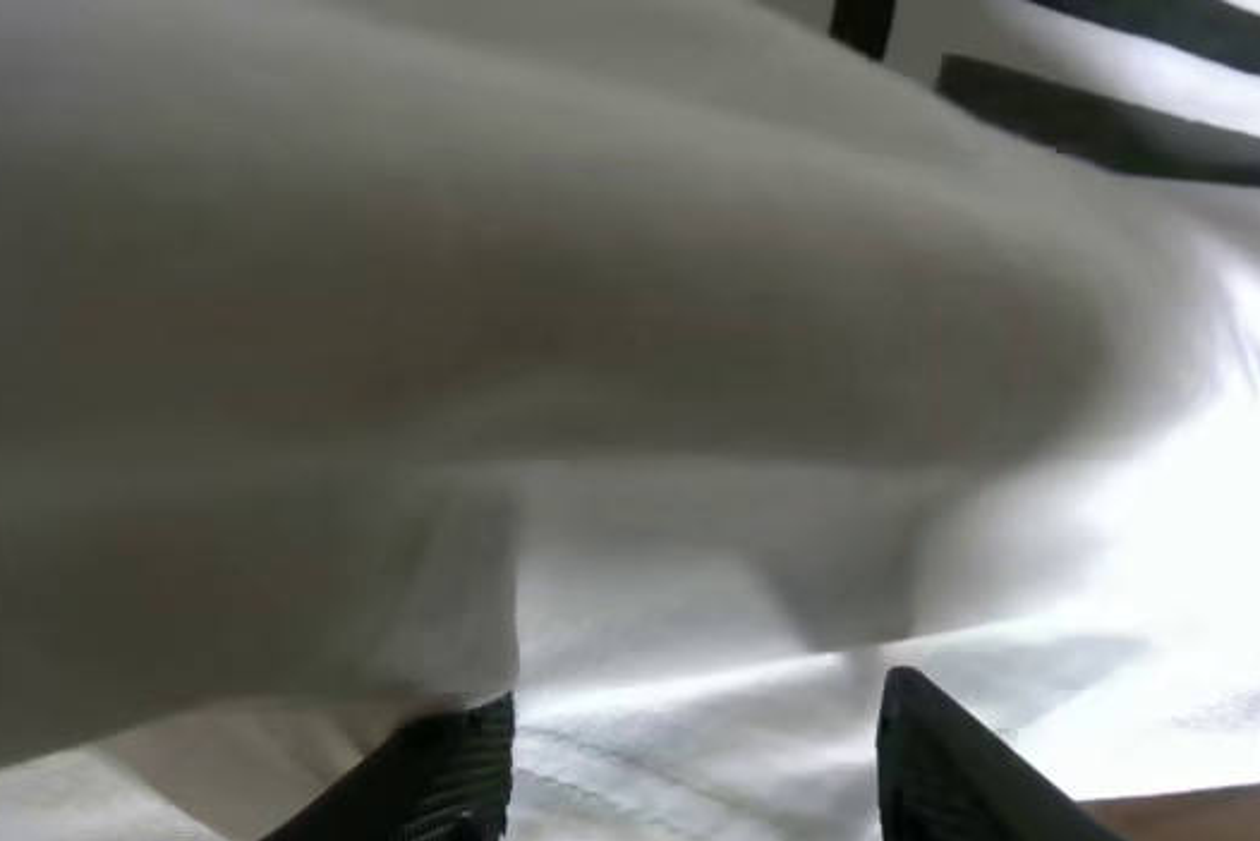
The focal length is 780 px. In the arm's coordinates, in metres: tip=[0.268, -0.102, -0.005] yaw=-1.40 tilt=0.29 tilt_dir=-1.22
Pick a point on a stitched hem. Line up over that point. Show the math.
Stitched hem: at (674, 779)
Where the gripper would land: (654, 658)
Error right in the picture ≈ 0.003 m
Error up in the picture ≈ -0.022 m
Picture right, in the arm's axes = (cos(yaw), sin(yaw)) = (cos(-1.40), sin(-1.40)) = (0.170, -0.985)
Picture up, in the arm's axes = (-sin(yaw), cos(yaw)) = (0.985, 0.170)
Move = error right × picture right + error up × picture up = 0.003 × (0.170, -0.985) + (-0.022) × (0.985, 0.170) = (-0.021, -0.007) m
New position = tip + move = (0.268, -0.102) + (-0.021, -0.007) = (0.247, -0.109) m
Distance to move = √((-0.021)² + (-0.007)²) = 0.022 m
Lined up before moving (within 0.02 m)? 0.022 ≥ 0.02, so no
